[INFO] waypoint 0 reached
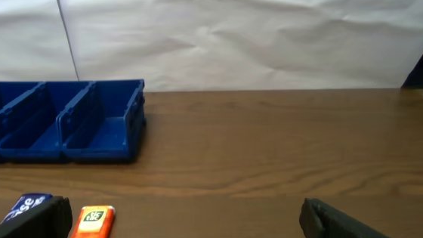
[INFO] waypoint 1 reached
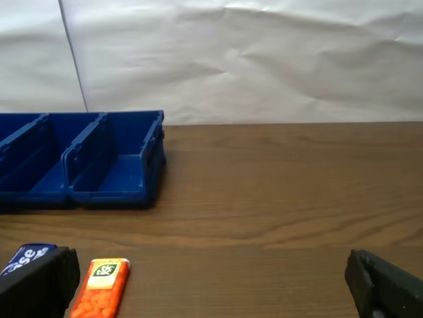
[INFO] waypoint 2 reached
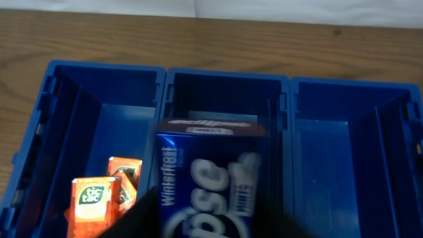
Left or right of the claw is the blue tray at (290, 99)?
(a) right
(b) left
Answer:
(a) right
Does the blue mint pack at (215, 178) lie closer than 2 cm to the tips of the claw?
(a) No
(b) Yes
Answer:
(a) No
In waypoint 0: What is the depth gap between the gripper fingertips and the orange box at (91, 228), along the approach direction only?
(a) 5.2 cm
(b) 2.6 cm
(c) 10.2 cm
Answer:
(c) 10.2 cm
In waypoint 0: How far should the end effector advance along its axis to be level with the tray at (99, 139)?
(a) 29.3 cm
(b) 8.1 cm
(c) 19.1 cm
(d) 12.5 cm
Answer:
(a) 29.3 cm
